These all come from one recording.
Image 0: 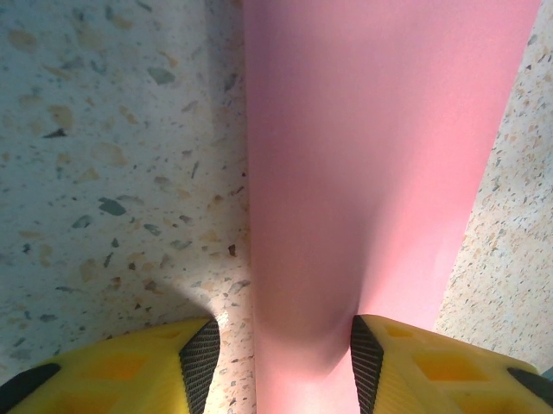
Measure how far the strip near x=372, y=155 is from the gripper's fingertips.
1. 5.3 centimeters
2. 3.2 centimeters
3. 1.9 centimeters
1.

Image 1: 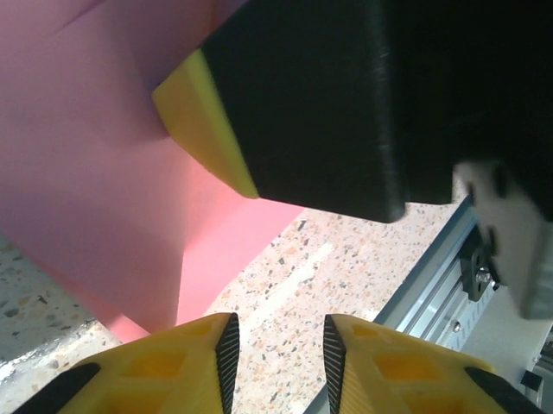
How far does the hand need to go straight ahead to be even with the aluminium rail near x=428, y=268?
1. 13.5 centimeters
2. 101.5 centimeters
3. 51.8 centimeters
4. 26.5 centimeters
1.

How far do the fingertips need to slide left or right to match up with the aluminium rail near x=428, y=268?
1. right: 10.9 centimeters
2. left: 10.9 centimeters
1.

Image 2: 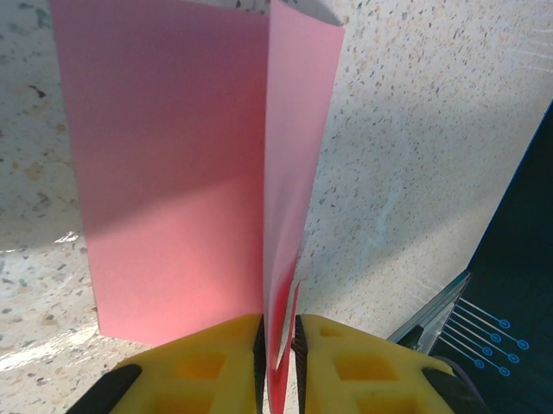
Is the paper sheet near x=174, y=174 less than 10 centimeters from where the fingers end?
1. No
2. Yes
2.

